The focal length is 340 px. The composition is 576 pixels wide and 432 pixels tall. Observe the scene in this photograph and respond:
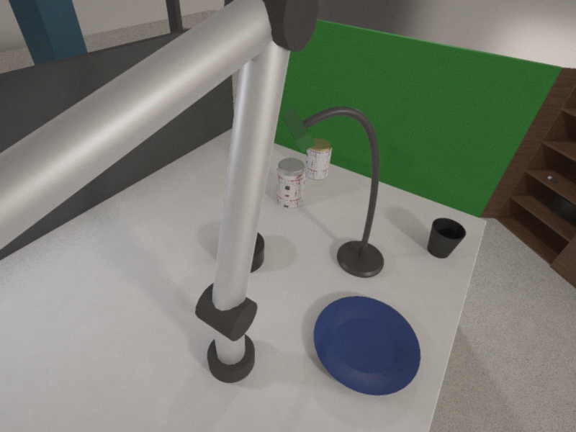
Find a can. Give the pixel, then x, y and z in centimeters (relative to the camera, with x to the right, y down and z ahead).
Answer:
[318,160], at (9.1, -16.7, 102.9)

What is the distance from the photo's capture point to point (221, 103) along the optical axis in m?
1.21

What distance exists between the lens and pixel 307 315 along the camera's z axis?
710mm

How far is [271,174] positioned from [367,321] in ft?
1.85

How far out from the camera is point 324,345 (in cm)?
64.8

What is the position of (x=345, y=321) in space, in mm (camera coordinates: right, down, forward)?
(116, 214, 700)

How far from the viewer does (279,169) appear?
905mm

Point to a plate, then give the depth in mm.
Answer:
(366,345), 662 mm

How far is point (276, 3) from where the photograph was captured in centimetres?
30.4

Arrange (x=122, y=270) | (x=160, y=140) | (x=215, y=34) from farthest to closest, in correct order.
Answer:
(x=160, y=140), (x=122, y=270), (x=215, y=34)

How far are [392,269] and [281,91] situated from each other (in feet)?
1.90

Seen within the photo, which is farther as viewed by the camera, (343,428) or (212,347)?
(212,347)

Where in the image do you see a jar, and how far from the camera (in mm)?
[290,182], 905 mm

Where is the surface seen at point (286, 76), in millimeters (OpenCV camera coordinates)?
(-4, -568, 1405)

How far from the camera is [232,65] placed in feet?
1.01

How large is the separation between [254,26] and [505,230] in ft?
6.96

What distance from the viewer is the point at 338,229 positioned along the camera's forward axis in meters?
0.92

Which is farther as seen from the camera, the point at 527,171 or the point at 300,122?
the point at 527,171

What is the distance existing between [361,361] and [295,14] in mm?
572

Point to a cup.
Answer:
[442, 243]

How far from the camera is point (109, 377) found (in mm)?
595
